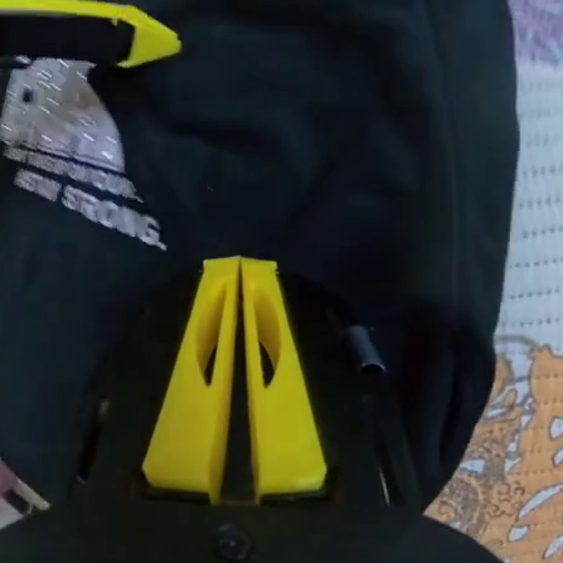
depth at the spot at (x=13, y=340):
26.2 cm
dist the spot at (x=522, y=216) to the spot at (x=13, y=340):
37.7 cm
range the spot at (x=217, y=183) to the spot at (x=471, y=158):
11.6 cm
